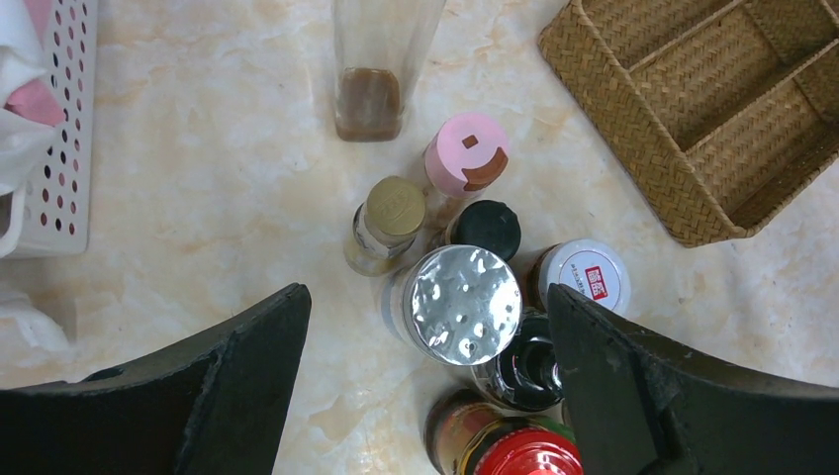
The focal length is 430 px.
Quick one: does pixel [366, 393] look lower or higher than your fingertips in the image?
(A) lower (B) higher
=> (A) lower
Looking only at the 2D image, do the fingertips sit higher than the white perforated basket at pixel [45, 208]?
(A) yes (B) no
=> (B) no
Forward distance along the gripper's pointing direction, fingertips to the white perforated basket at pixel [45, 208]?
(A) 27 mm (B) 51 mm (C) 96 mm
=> (C) 96 mm
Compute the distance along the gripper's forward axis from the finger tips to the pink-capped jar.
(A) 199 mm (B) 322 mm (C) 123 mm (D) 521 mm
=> (C) 123 mm
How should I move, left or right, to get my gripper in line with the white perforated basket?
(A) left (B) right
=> (A) left
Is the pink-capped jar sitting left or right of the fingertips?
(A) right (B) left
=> (A) right
